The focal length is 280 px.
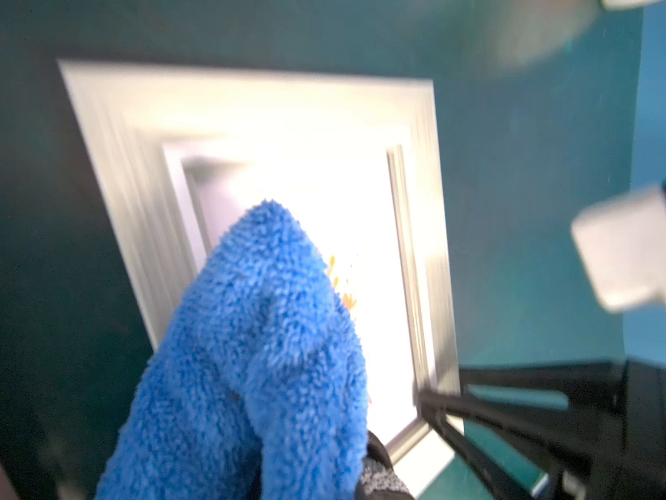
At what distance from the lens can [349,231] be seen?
0.444 ft

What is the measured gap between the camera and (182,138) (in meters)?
0.089

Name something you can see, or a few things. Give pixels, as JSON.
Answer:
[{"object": "plush", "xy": [256, 346]}]

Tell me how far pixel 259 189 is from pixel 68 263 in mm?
65

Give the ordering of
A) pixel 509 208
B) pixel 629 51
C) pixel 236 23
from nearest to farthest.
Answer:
pixel 236 23, pixel 509 208, pixel 629 51

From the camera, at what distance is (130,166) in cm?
8.1

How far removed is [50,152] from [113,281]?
39 mm

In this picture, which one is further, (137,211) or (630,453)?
(630,453)

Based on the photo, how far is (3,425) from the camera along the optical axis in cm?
7.0

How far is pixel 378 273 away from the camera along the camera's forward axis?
5.81 inches

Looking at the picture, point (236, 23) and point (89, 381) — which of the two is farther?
point (236, 23)

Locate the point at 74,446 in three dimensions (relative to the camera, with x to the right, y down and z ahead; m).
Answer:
(-0.083, 0.059, 0.080)

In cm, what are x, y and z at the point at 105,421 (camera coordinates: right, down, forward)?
(-7.6, 5.4, 8.4)

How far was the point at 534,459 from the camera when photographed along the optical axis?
4.97 inches

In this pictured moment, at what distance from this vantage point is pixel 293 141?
11.5 centimetres

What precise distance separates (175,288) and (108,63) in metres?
0.067

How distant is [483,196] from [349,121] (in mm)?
126

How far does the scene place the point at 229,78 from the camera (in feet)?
0.328
